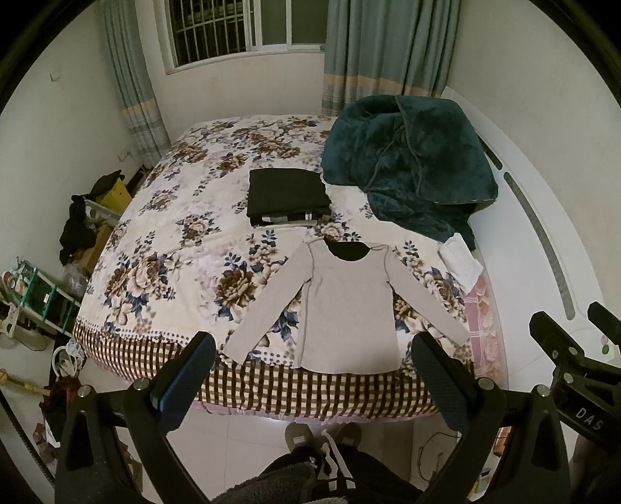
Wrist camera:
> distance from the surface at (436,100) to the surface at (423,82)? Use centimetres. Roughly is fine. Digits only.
52
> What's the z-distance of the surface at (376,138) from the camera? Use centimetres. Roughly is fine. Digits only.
102
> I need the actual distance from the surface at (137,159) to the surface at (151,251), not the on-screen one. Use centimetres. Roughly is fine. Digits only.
176
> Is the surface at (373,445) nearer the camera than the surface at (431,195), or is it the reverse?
surface at (431,195)
